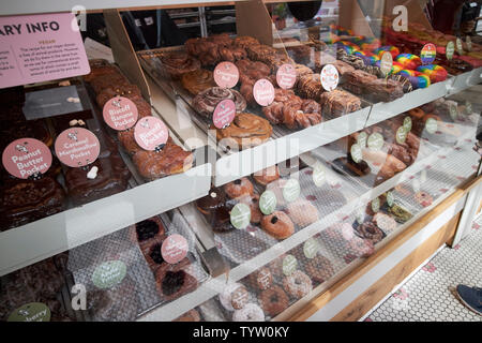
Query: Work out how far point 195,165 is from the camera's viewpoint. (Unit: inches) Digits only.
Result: 28.4
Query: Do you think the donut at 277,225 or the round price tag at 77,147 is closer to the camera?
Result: round price tag
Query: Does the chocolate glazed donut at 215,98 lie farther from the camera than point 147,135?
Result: yes
